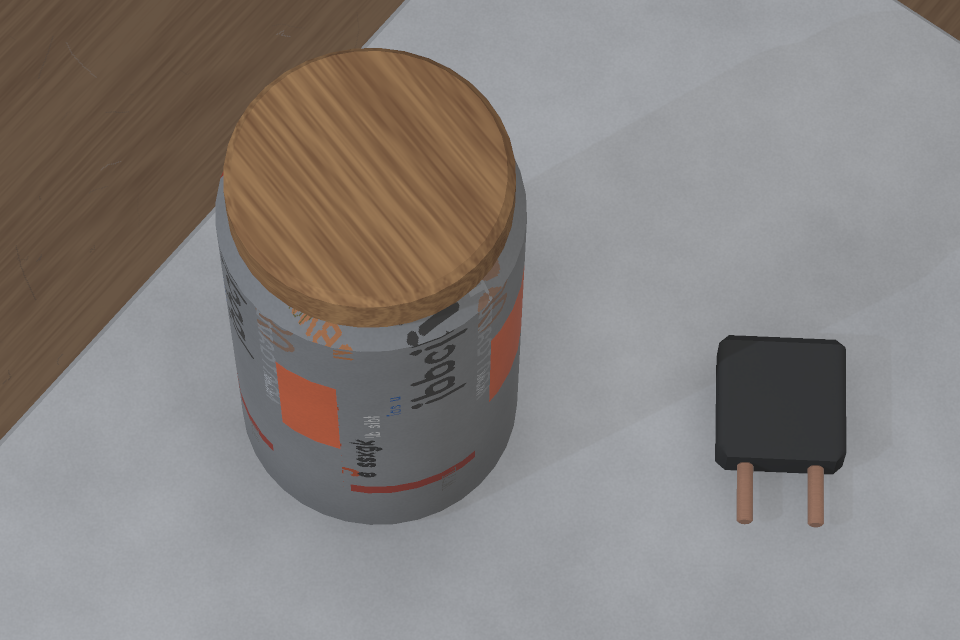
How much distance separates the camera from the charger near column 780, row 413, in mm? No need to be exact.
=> 846 mm
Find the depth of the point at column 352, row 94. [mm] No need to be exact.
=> 745 mm
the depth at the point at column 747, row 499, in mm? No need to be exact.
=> 841 mm
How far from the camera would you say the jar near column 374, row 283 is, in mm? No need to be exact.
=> 724 mm
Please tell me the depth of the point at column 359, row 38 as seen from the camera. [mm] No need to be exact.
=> 1708 mm
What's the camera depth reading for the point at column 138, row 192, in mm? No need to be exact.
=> 1667 mm
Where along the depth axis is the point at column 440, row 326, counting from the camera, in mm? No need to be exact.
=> 740 mm
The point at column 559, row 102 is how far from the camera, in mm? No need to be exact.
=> 902 mm
